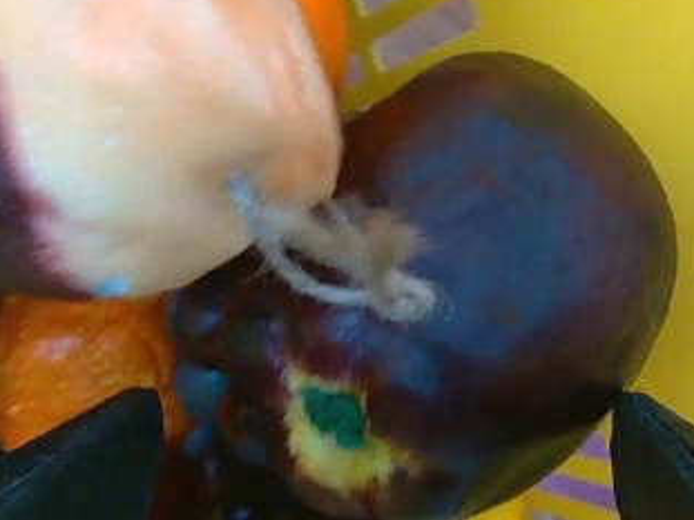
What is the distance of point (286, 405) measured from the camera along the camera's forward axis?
0.447 ft

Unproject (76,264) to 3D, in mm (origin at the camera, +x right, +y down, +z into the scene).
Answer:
(-34, 1, 112)

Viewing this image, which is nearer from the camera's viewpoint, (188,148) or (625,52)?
(188,148)

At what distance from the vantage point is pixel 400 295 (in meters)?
0.12

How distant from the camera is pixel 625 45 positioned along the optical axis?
15.9 centimetres

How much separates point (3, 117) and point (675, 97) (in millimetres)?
111

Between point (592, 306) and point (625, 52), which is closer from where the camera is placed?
point (592, 306)

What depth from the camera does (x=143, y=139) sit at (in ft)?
0.34

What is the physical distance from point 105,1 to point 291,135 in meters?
0.03

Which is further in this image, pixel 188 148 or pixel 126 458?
pixel 126 458

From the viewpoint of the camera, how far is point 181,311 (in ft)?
0.56

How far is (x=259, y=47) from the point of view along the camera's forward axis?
0.10 metres

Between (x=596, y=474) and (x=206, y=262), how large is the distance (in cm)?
13.4

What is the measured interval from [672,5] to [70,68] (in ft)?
0.33

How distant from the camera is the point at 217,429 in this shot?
0.18 m

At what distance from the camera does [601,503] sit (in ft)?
0.70

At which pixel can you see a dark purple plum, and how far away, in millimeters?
[494, 262], 122 millimeters

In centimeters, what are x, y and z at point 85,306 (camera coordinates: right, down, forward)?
(-5.4, 1.0, 18.4)
